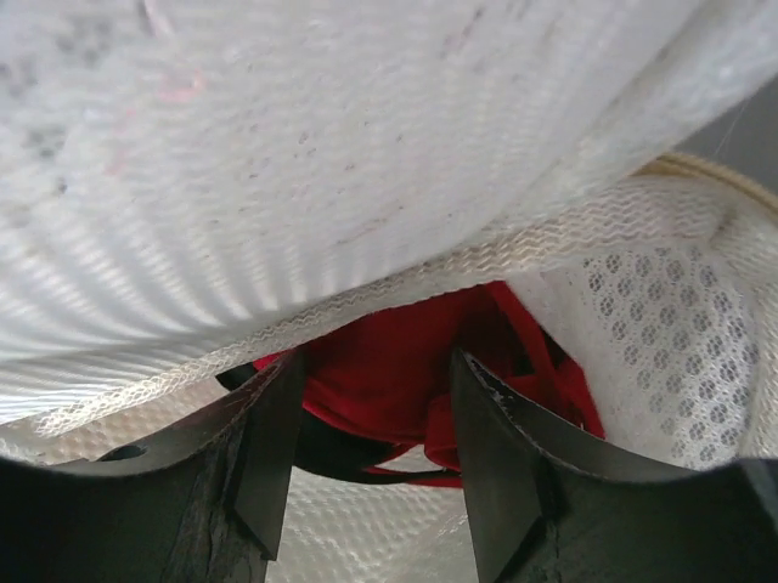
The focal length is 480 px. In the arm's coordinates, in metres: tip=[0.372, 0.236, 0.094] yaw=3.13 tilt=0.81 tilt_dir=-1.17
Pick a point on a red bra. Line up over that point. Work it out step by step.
Red bra: at (401, 352)
Spot straight below the gripper: (383, 356)
Offset right in the picture ≈ 0.005 m
Offset up in the picture ≈ 0.001 m
Picture right, in the arm's axes = (cos(yaw), sin(yaw)) = (cos(3.13), sin(3.13)) = (-1.000, 0.012)
Picture up, in the arm's axes = (-sin(yaw), cos(yaw)) = (-0.012, -1.000)
Move = offset right * picture right + offset up * picture up = 0.005 * (-1.000, 0.012) + 0.001 * (-0.012, -1.000) = (-0.005, -0.001) m
Target = tip + move = (0.372, 0.236) + (-0.005, -0.001) = (0.367, 0.235) m
Length of the move = sqrt((-0.005)^2 + (-0.001)^2) = 0.005 m
Lined up before moving (within 0.02 m)? 0.005 < 0.02, so yes
